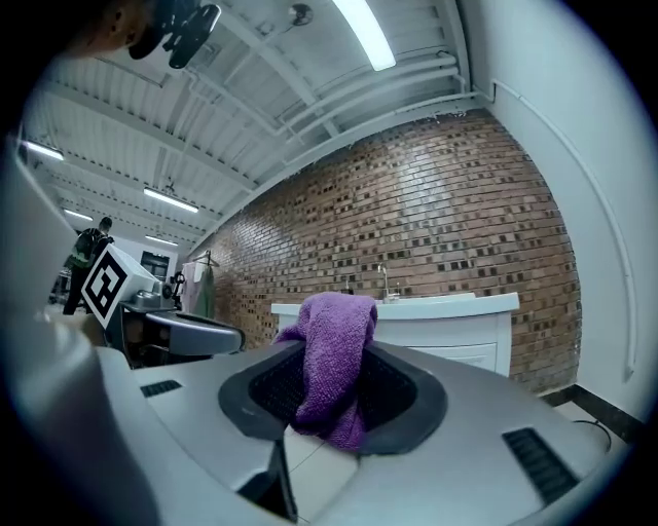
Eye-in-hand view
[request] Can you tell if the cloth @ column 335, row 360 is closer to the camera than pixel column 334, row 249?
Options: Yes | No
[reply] Yes
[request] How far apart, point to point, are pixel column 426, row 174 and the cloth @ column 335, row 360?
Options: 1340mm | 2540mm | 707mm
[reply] 1340mm
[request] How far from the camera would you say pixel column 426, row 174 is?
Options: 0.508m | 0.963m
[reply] 0.963m
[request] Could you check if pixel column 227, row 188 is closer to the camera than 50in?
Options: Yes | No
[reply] No
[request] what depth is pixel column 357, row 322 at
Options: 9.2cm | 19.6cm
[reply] 9.2cm
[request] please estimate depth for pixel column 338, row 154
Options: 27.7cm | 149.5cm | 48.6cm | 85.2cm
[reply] 149.5cm
